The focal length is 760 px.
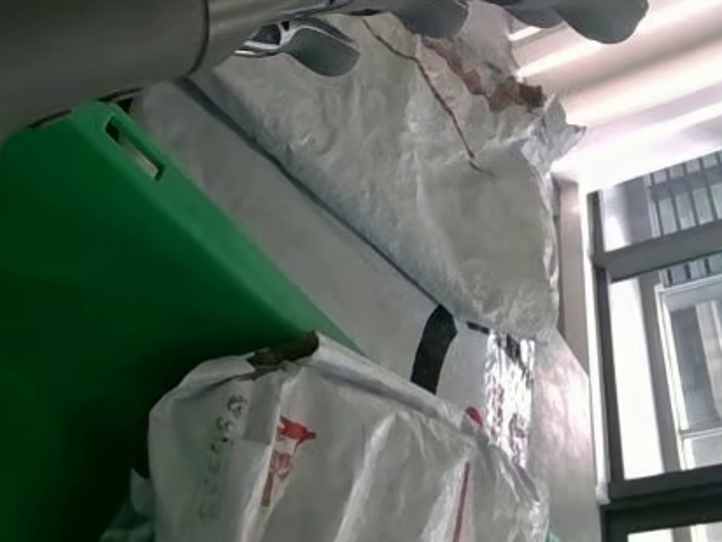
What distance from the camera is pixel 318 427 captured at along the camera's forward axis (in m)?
0.244

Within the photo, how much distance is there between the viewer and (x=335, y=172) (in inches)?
15.18

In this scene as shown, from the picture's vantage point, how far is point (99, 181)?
21.1 centimetres

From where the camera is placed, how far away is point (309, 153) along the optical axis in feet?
1.245
